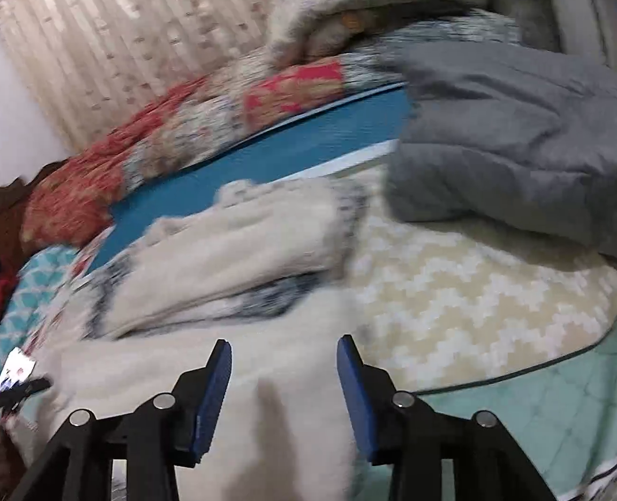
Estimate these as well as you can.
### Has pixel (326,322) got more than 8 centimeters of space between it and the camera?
Yep.

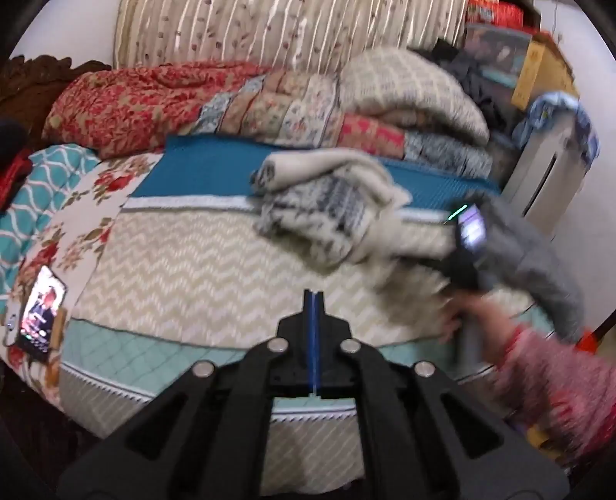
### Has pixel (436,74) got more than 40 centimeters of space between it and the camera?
Yep.

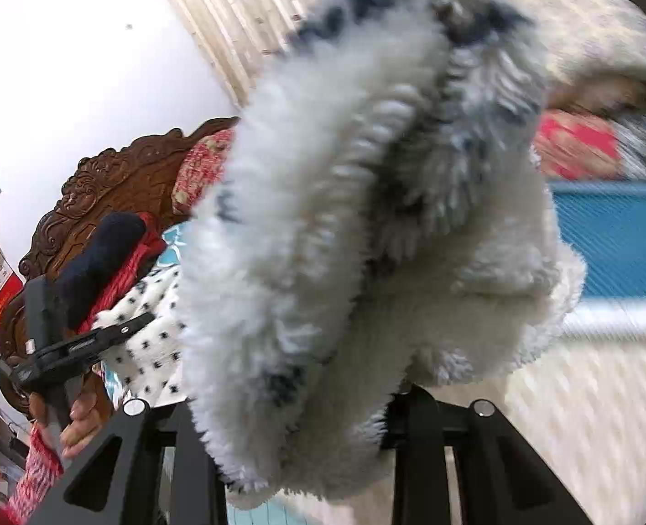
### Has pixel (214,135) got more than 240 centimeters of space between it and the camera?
Nope.

